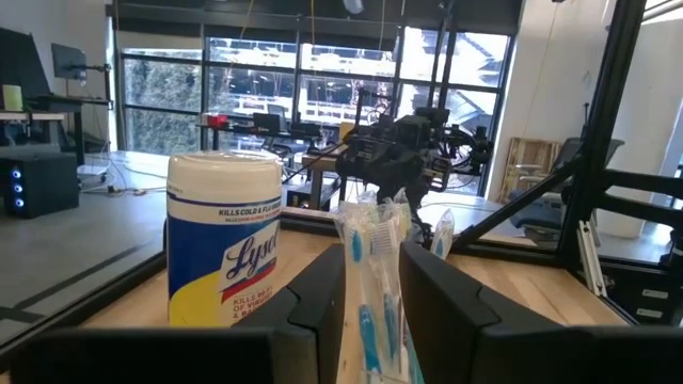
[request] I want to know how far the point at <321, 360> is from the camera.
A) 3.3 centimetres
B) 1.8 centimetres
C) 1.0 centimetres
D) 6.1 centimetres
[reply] D) 6.1 centimetres
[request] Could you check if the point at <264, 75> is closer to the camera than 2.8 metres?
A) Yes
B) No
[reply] B) No
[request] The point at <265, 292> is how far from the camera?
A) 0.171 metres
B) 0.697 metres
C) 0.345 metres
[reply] C) 0.345 metres
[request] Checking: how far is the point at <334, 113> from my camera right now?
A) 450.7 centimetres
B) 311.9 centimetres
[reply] A) 450.7 centimetres
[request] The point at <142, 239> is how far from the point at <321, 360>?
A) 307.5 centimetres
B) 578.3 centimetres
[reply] A) 307.5 centimetres
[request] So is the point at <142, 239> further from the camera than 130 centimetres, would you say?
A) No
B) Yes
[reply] B) Yes
